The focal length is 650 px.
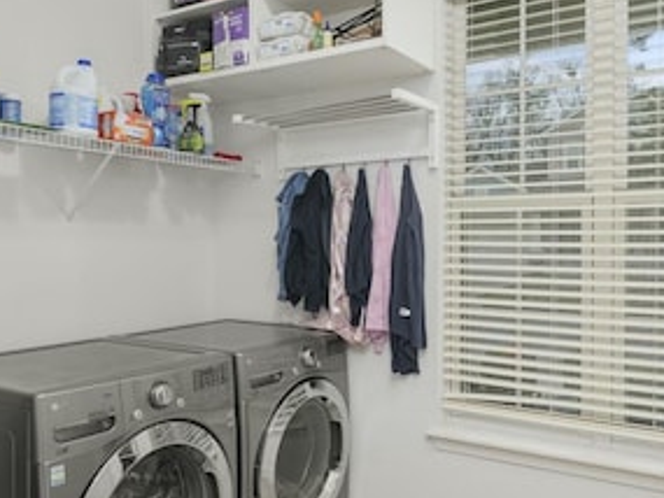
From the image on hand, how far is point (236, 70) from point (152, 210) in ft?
2.22

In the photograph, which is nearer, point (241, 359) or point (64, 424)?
point (64, 424)

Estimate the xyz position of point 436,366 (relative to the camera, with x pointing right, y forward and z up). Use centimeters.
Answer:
(39, 234, -43)

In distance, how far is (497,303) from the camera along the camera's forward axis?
2245 millimetres

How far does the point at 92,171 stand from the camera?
2.44m

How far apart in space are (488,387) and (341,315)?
23.6 inches

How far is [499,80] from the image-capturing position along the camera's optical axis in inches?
88.8

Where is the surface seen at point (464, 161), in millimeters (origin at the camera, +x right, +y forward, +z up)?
(485, 2319, 314)

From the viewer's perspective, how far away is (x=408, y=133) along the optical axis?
239 cm

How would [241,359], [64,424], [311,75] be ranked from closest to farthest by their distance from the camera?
1. [64,424]
2. [241,359]
3. [311,75]

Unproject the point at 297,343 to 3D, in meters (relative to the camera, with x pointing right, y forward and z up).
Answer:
(-0.11, 2.24, -0.32)

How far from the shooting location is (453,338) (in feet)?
7.67

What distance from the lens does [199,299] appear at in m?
2.87

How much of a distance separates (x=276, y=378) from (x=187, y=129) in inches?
40.5

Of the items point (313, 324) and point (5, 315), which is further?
point (313, 324)

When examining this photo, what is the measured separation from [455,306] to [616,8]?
3.67 feet

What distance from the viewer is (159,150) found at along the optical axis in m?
2.34

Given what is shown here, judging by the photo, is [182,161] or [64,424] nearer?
[64,424]

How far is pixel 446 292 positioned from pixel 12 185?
1512 mm

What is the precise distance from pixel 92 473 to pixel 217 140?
1722mm

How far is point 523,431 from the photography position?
2.19 meters

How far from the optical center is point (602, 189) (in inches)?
80.2

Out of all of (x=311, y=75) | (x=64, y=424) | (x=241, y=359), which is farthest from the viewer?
(x=311, y=75)
